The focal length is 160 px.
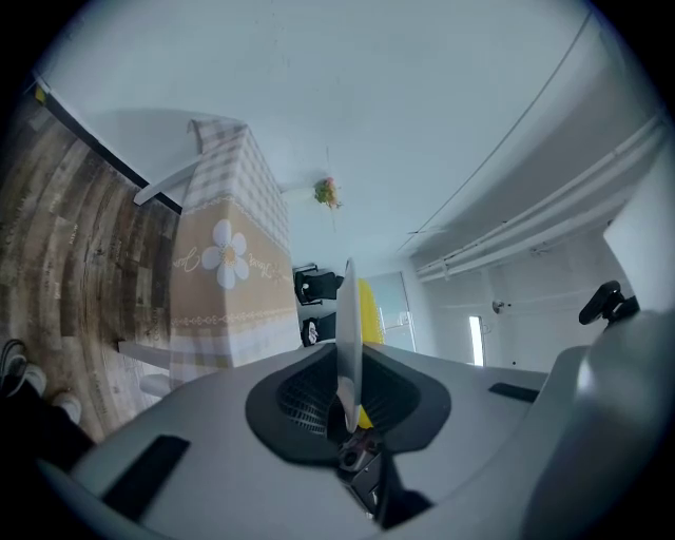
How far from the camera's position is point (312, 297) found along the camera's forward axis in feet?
9.087

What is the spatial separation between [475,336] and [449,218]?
1737 millimetres

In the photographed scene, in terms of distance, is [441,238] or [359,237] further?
[441,238]

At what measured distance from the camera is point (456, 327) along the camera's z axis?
117.33 inches

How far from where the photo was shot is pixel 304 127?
54.0cm

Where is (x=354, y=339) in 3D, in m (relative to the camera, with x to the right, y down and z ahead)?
(0.008, 0.044, 0.094)

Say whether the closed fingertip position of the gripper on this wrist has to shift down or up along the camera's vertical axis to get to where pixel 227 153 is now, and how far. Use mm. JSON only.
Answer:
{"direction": "up", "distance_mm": 450}

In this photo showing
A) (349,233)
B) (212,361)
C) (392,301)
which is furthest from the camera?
(392,301)

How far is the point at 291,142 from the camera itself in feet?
1.986

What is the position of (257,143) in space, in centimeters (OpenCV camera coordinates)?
(-37.2, -55.3, 55.7)

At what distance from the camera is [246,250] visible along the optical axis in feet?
1.445

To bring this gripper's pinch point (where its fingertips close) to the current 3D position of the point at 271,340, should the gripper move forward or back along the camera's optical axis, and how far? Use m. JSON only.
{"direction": "forward", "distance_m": 0.393}

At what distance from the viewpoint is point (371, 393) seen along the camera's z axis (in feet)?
0.254

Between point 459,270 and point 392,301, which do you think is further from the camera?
point 392,301

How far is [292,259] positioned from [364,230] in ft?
3.771

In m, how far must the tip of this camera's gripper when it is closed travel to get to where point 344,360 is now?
0.016

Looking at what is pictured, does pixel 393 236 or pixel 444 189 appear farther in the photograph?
pixel 393 236

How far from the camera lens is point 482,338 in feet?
5.534

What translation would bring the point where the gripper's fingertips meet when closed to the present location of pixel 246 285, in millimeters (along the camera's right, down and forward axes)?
(-279, -3, 304)

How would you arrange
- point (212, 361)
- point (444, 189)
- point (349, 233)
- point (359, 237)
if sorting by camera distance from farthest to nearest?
point (359, 237)
point (349, 233)
point (444, 189)
point (212, 361)

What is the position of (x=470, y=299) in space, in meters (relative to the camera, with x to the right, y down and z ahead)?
(2.523, 0.614, 2.579)

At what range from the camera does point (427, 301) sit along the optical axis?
10.244 ft

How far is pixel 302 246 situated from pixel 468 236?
113.97 inches

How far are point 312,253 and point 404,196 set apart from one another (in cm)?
138.0

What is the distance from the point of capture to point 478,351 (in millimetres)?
1719

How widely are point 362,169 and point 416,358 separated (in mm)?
1001

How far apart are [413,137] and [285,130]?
0.629 metres
